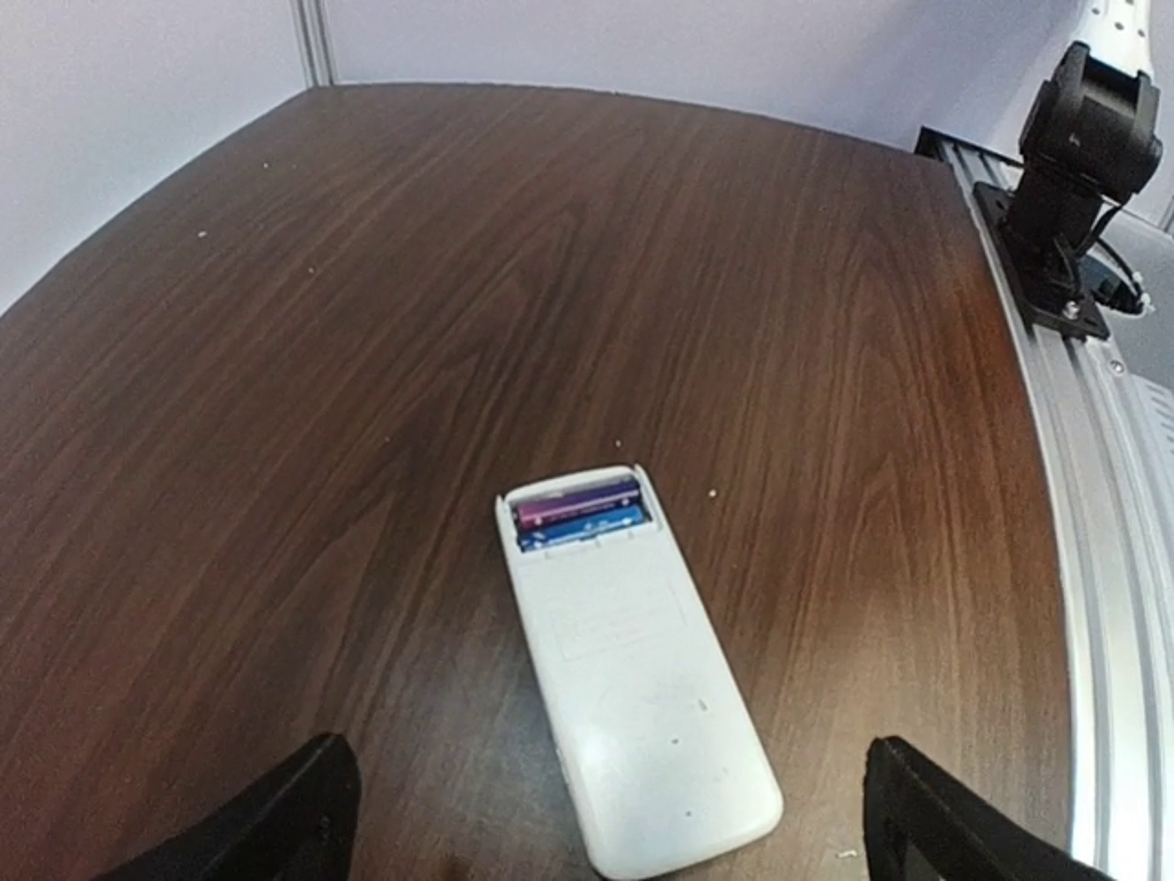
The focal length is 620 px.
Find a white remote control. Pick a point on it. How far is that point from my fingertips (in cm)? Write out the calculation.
Where the fingertips would meet: pixel (609, 778), depth ≈ 9.3 cm
White remote control: pixel (666, 769), depth ≈ 14.9 cm
Forward = object depth − fingertip depth = 14.9 − 9.3 = 5.6 cm
Right of the fingertips ≈ 1.6 cm
Down from the fingertips ≈ 2.9 cm
Total distance = √(forward² + right² + down²) = √(5.6² + 1.6² + 2.9²) = 6.5 cm
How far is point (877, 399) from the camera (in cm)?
26.3
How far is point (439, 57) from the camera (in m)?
0.582
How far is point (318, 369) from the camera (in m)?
0.270
